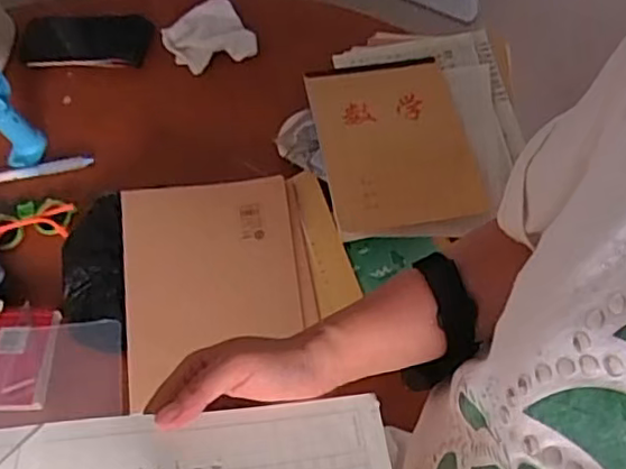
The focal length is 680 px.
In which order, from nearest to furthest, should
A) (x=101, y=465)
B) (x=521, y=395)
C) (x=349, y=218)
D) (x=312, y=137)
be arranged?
(x=521, y=395) < (x=101, y=465) < (x=349, y=218) < (x=312, y=137)

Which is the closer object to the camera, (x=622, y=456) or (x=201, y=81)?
(x=622, y=456)

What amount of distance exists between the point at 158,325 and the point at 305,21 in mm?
457

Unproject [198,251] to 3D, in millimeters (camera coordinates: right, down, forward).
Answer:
(-121, 21, 752)

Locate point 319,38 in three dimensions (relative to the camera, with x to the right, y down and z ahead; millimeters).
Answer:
(13, -256, 919)

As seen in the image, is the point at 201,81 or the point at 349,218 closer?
the point at 349,218

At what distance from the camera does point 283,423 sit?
429 mm

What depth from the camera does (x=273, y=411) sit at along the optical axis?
1.417 ft

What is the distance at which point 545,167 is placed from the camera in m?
0.396

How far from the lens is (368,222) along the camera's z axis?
0.746m

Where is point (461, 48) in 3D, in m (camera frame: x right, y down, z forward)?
(0.195, -0.237, 0.875)

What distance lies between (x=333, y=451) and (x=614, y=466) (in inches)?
8.77

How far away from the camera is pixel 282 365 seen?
1.379ft

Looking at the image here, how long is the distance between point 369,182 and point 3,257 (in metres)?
0.419

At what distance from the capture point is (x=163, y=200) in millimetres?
781

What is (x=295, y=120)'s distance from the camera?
0.841 meters

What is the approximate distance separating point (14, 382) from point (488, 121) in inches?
23.64

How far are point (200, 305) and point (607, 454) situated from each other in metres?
0.552

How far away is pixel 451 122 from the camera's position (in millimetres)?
824

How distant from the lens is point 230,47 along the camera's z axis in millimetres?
922

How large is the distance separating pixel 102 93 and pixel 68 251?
0.251 meters

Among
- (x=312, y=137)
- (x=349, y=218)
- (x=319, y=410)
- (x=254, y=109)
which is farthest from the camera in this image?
(x=254, y=109)

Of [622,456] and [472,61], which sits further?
[472,61]
